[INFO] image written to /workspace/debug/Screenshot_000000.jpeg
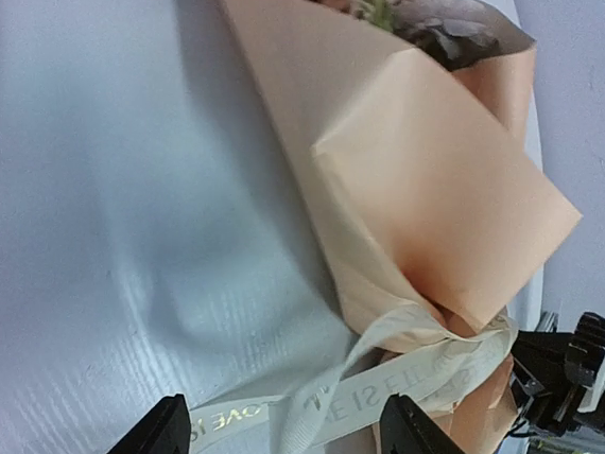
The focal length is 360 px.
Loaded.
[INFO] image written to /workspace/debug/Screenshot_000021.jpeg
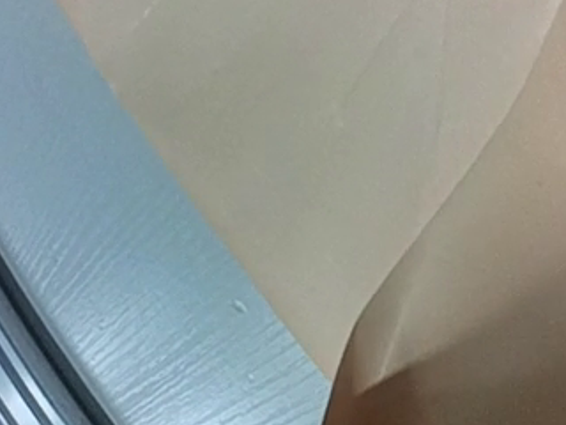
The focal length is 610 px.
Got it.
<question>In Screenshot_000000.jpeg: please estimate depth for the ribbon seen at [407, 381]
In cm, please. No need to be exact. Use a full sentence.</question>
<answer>The picture puts the ribbon seen at [407, 381] at a depth of 18 cm.</answer>
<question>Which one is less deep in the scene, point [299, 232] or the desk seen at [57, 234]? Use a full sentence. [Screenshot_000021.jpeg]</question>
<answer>Comparing point [299, 232] with the desk seen at [57, 234], the nearer to the camera is point [299, 232].</answer>
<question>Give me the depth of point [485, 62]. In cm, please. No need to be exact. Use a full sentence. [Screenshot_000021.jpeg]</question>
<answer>From where the picture was taken, point [485, 62] is about 11 cm away.</answer>
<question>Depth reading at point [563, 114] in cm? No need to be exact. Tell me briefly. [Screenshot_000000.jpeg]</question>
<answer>Point [563, 114] appears at a camera distance of 50 cm.</answer>
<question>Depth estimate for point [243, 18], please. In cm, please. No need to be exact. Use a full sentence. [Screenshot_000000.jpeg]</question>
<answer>The distance from the camera to point [243, 18] comes out to 12 cm.</answer>
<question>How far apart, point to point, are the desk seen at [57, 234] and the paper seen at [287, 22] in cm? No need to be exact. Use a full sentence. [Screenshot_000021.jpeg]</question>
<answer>The desk seen at [57, 234] and the paper seen at [287, 22] are 12 cm apart.</answer>
